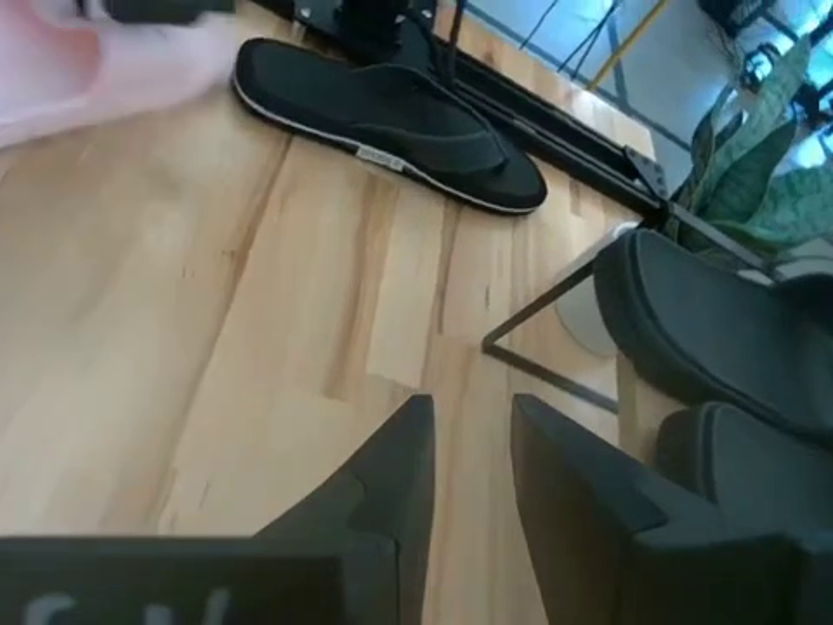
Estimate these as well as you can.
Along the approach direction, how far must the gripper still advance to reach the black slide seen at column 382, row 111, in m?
0.388 meters.

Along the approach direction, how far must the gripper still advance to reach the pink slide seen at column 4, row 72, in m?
0.279 meters.

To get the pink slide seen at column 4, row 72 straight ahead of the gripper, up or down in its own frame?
Up.

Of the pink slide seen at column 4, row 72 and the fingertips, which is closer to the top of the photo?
The pink slide seen at column 4, row 72.

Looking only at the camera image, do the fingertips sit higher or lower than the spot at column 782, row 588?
Higher.

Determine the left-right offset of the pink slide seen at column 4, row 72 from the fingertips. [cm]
Left: 27.2 centimeters.

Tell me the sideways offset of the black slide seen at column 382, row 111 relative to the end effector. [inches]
Left: 1.9 inches.

